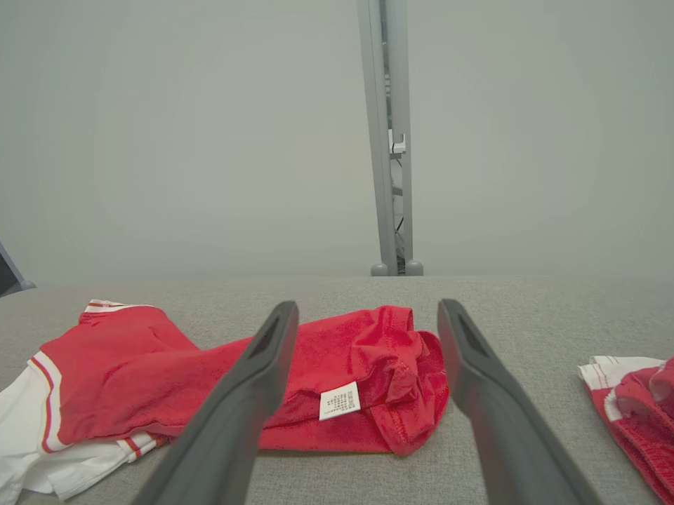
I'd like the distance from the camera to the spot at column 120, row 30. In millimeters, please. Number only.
660
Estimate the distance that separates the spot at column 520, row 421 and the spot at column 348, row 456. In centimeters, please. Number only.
19.7
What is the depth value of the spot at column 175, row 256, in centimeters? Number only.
85.4
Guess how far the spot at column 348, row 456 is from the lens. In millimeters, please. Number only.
225
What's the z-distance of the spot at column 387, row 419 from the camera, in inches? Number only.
8.7
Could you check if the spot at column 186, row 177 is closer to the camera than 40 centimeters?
no
